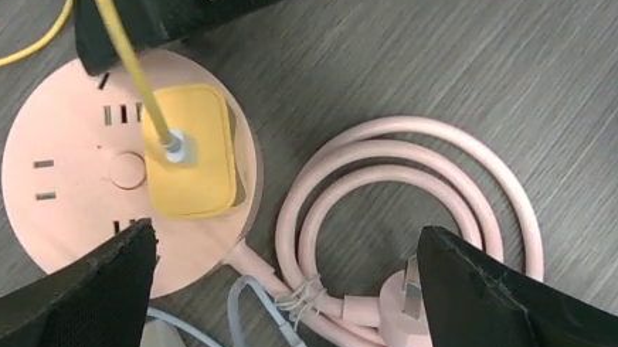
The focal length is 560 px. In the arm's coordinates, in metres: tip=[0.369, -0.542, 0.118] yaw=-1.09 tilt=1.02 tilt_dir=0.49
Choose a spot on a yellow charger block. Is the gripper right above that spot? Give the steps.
Yellow charger block: pixel (200, 187)
Where the gripper would land: (298, 238)
Error right in the picture ≈ -0.030 m
Error up in the picture ≈ 0.014 m
Picture right, in the arm's axes = (cos(yaw), sin(yaw)) = (cos(-1.09), sin(-1.09)) = (0.462, -0.887)
Picture up, in the arm's axes = (-sin(yaw), cos(yaw)) = (0.887, 0.462)
Move = error right × picture right + error up × picture up = -0.030 × (0.462, -0.887) + 0.014 × (0.887, 0.462) = (-0.001, 0.033) m
Goal = tip + move = (0.369, -0.542) + (-0.001, 0.033) = (0.368, -0.509) m
Length of the move = √((-0.001)² + 0.033²) = 0.033 m
Lined up (within 0.02 m)? 0.033 ≥ 0.02, so no
